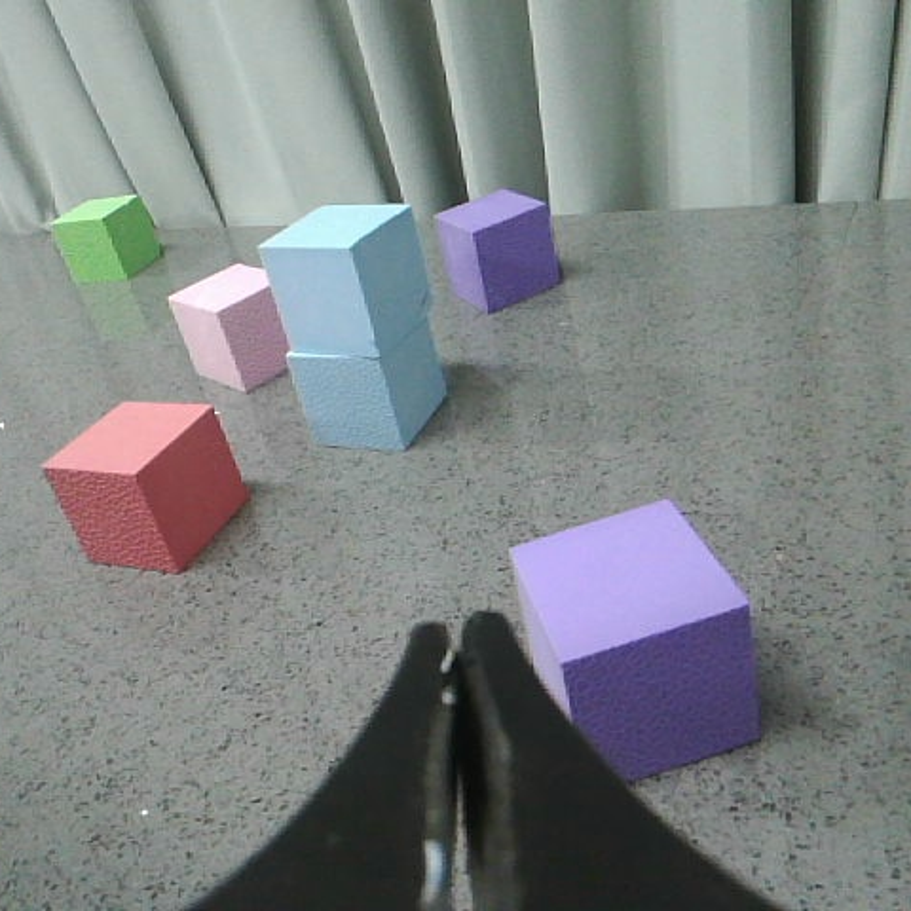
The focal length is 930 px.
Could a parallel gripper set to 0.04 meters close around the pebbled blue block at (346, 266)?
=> no
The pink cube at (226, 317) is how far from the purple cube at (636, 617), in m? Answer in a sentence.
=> Measured in 3D, the distance from the purple cube at (636, 617) to the pink cube at (226, 317) is 0.388 meters.
